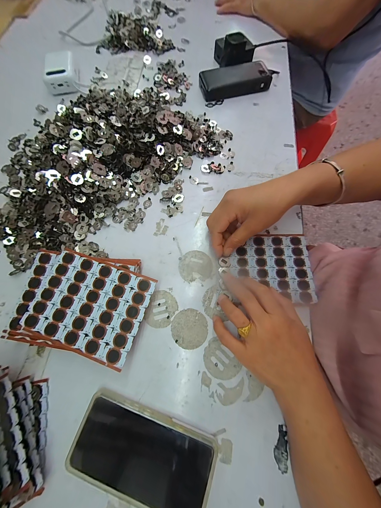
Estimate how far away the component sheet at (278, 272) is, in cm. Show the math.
Opposite edges: (227, 266), (310, 266)
Physical size ≈ 13.4 cm
Size in pixels = 310 - 227 = 83 px
Focal length ≈ 170 px
Depth = focal length · physical size / size in pixels = 170 · 13.4 / 83 = 27.4 cm
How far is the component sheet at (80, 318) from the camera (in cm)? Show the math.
Opposite edges: (29, 280), (140, 323)
Physical size ≈ 16.1 cm
Size in pixels = √((140 - 29)² + (323 - 280)²) = 119 px
Depth = focal length · physical size / size in pixels = 170 · 16.1 / 119 = 23.0 cm
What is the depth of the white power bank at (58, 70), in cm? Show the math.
Opposite edges: (59, 51), (59, 95)
Physical size ≈ 10.5 cm
Size in pixels = 95 - 51 = 44 px
Depth = focal length · physical size / size in pixels = 170 · 10.5 / 44 = 40.6 cm
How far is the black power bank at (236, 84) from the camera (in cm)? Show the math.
Opposite edges: (199, 86), (273, 72)
Physical size ≈ 17.9 cm
Size in pixels = √((273 - 199)² + (86 - 72)²) = 75 px
Depth = focal length · physical size / size in pixels = 170 · 17.9 / 75 = 40.6 cm
